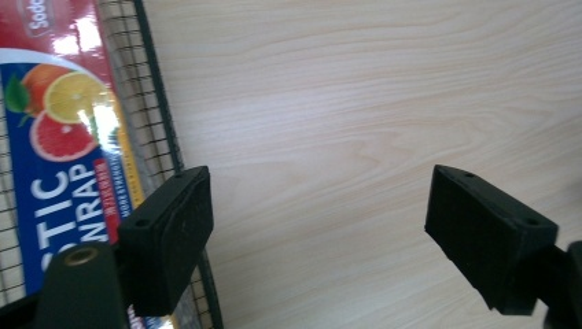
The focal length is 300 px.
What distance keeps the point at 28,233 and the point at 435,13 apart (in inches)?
15.23

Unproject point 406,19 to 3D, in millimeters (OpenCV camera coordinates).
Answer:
(121, -152, 310)

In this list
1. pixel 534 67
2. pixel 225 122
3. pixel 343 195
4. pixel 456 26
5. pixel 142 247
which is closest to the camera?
pixel 142 247

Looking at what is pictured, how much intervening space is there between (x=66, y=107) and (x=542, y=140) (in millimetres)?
447

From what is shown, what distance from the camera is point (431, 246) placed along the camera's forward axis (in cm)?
29.0

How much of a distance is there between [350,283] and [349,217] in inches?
2.28

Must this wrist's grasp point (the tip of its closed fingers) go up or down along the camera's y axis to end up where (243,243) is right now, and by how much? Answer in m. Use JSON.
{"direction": "down", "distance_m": 0.057}

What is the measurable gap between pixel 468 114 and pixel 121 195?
13.02 inches

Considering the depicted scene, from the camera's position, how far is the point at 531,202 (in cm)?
32.8

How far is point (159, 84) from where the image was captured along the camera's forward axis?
231 millimetres

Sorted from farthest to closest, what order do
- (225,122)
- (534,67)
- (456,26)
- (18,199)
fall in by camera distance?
(534,67)
(456,26)
(225,122)
(18,199)

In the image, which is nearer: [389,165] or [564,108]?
[389,165]

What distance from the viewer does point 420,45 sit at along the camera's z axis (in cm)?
31.1

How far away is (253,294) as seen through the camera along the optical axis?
24.2cm

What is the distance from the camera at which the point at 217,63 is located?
255 millimetres

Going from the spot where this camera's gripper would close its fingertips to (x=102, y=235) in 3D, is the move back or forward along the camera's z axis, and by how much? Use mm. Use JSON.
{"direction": "forward", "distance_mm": 29}

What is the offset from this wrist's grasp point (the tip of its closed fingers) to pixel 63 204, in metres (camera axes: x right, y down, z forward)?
(-0.118, 0.012, 0.027)

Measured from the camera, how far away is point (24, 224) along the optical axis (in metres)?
0.136

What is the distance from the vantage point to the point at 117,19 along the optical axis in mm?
238

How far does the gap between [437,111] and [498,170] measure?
0.097 metres

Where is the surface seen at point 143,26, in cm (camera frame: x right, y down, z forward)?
(-11.6, -10.9, 23.3)

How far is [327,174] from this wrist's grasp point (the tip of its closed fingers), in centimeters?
15.7

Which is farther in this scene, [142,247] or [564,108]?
[564,108]

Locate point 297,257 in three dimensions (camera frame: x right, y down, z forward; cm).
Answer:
(0.5, 7.9, 25.4)

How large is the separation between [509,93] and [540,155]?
0.079 meters

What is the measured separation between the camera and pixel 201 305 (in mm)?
231

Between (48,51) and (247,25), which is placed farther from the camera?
(247,25)
